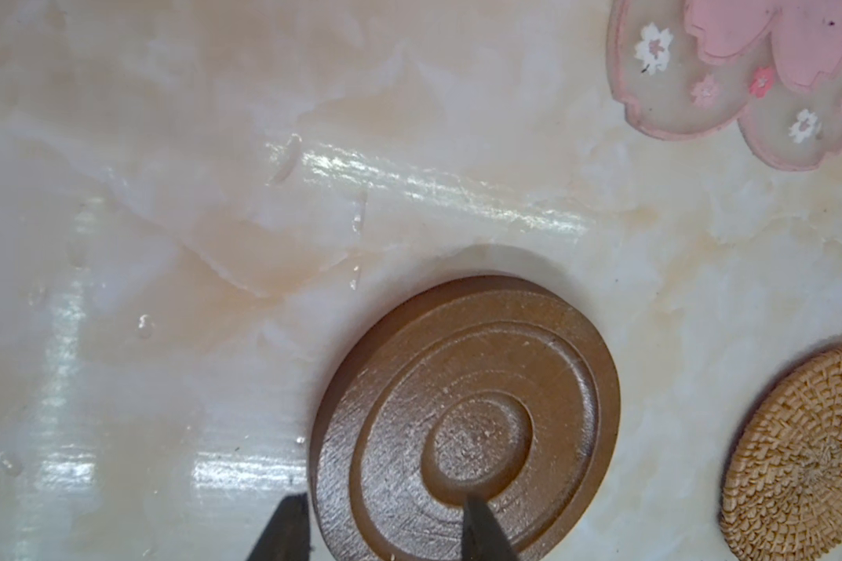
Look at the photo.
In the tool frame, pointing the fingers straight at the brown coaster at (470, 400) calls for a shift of 31 mm right and 41 mm down.
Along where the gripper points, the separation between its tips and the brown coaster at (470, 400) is 70 mm.
